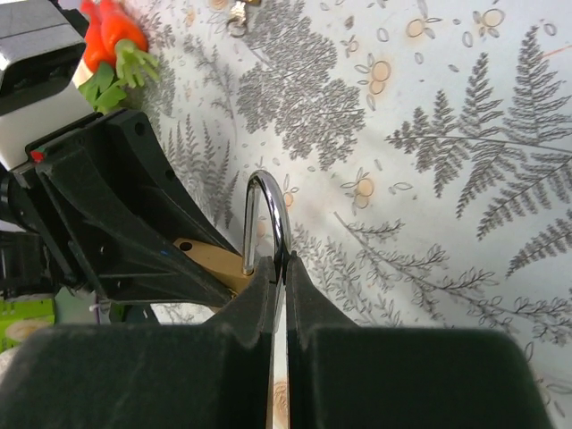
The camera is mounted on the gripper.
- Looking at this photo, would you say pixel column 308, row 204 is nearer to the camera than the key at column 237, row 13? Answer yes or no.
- Yes
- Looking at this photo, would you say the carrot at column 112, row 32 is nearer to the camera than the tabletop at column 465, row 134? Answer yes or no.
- No
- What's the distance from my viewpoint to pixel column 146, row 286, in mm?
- Approx. 221 millimetres
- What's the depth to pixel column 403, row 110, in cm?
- Approx. 17.1 centimetres
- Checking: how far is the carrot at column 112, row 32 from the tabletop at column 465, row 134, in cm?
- Approx. 36.7 centimetres
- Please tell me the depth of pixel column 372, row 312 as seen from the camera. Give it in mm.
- Approx. 190 millimetres
